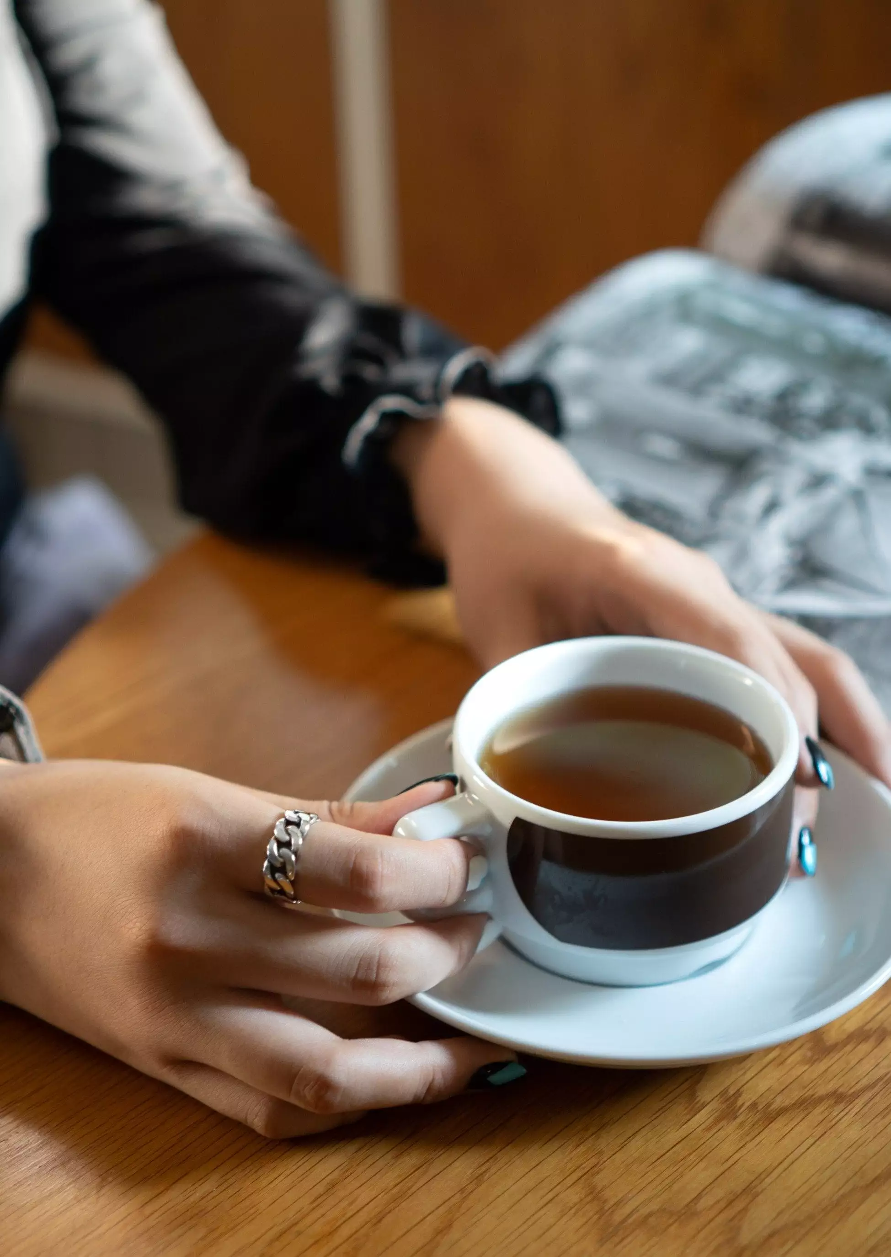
[INFO] the cuban chain ring at (285,856) range from camera: 45 cm.
[INFO] lens-to-rim of cup at (636,827) distance: 45 cm.
[INFO] real distance the rim of cup at (636,827) to the cuban chain ring at (285,856): 9 cm.
[INFO] the coffee cup at (617,863) distance from lens: 45 cm.
[INFO] pixel (807,845) depth from viewpoint: 51 cm.
